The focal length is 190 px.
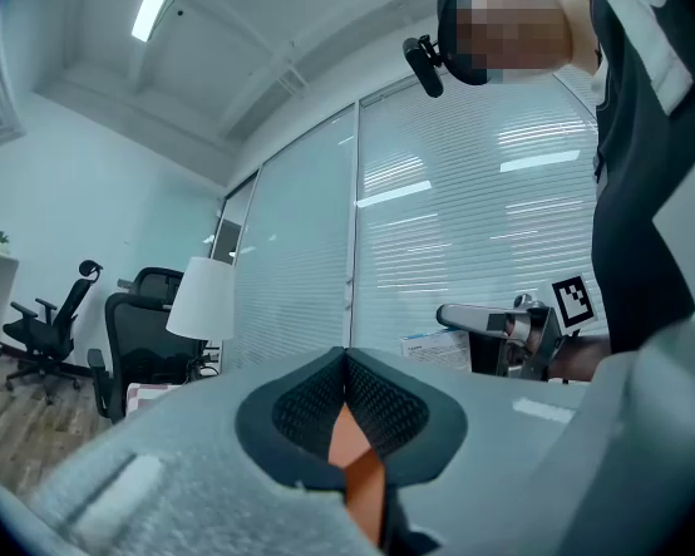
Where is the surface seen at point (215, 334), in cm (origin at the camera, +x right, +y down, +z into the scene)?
(-26.6, 12.0, 33.1)

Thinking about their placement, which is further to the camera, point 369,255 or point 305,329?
point 305,329

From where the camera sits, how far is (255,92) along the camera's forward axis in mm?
1454

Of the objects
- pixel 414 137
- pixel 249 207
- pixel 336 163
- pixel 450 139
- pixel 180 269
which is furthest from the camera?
pixel 180 269

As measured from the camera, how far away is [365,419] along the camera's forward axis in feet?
0.285

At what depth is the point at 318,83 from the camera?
1421 mm

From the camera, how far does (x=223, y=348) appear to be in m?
1.171

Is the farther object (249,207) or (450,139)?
(249,207)

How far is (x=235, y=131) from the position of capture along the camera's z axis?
2062 millimetres

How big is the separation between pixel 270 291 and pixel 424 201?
869 mm

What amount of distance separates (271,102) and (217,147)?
980 millimetres

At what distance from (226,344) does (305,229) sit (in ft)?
3.224

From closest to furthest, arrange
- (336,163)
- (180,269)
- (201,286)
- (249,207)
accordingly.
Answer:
(201,286) → (336,163) → (249,207) → (180,269)

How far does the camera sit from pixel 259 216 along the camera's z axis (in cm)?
126.6

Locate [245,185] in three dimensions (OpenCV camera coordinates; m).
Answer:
(-1.142, -1.025, 1.792)

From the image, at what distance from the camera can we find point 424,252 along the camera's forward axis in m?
0.618

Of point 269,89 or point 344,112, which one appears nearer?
point 344,112

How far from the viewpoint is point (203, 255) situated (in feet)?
5.942

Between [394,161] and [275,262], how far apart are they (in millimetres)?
811

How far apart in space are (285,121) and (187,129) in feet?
4.833

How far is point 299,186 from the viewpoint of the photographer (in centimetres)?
107.1

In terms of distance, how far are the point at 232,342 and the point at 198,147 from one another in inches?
98.70

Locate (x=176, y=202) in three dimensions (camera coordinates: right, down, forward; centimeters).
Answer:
(-190.2, -80.0, 154.2)
